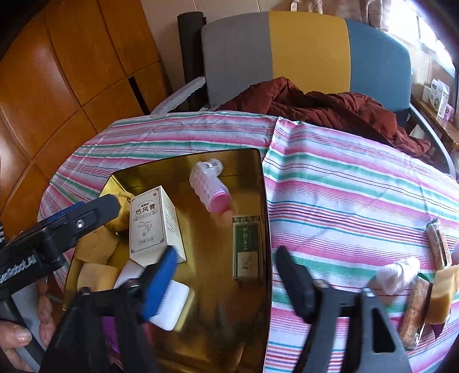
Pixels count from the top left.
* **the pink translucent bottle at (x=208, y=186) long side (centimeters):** 7.7
